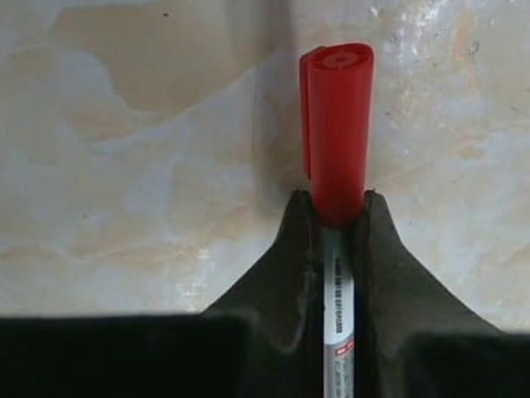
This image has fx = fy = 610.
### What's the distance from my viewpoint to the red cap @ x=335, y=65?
About 4.1 inches from the camera.

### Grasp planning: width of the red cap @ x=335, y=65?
0.5 inches wide.

